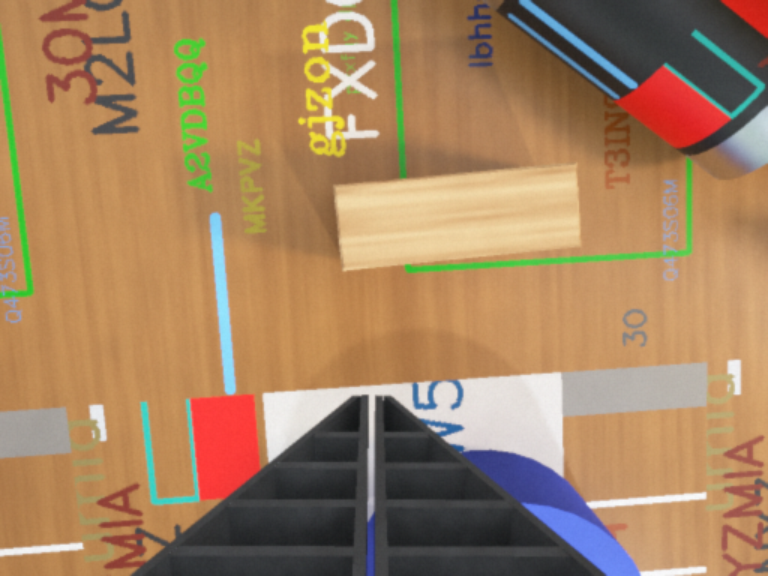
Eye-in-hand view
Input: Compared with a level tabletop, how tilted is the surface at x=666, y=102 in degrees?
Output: 63 degrees.
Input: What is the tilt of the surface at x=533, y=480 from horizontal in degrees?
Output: 90 degrees.
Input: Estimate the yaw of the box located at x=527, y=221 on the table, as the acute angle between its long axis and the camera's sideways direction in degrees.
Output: 6 degrees.
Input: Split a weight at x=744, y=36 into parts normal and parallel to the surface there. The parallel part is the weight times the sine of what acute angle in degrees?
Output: 2 degrees.
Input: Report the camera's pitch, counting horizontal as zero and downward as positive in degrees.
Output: 82 degrees.
